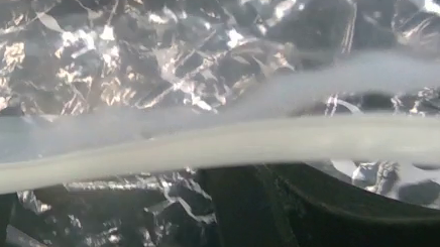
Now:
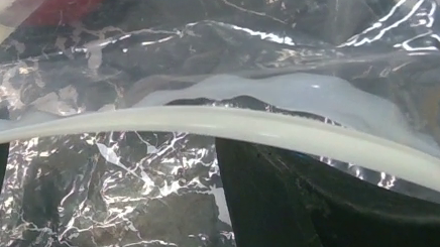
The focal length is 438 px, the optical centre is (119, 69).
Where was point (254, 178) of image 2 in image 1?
on the gripper
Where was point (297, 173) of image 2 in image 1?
on the gripper
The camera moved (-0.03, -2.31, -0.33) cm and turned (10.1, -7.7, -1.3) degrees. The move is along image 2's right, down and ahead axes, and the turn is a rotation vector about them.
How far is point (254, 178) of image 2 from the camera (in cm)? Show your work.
Same point in image 1: it moves with the camera, so can't triangulate
Depth: about 11.0 cm
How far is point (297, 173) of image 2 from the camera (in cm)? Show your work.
Same point in image 1: it moves with the camera, so can't triangulate
Depth: about 9.0 cm
